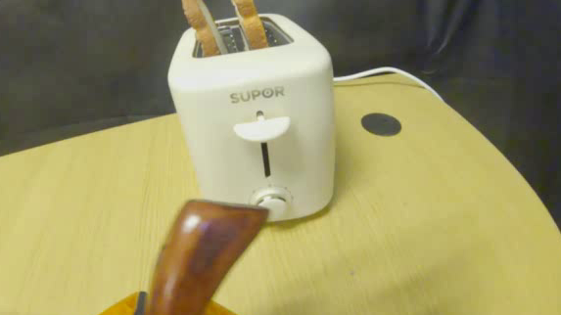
Depth of point [255, 109] from the viewer? I need it in centimetres.
=> Somewhere near 21.0 cm.
Camera-wise, point [132, 205] or point [364, 272], which is closer?
=> Point [364, 272], it seems.
Tell me the distance from the viewpoint to point [60, 69]. I need it in centimetres.
=> 47.2 cm, roughly.
depth of point [146, 279]
I need it in centimetres.
=> That's 23.7 cm.
How far away from the viewer does point [415, 212] sit? I need it in centimetres.
=> 29.1 cm, roughly.
What's the camera's distance to point [398, 193]? I need it in centimetres.
=> The camera is 31.4 cm from point [398, 193].
Quick check: how far is point [132, 205] from point [60, 69]? I need it in centimetres.
=> approx 39.2 cm
Between point [415, 212] and point [255, 109], what's the distance? I need it in centimetres.
=> ~19.9 cm
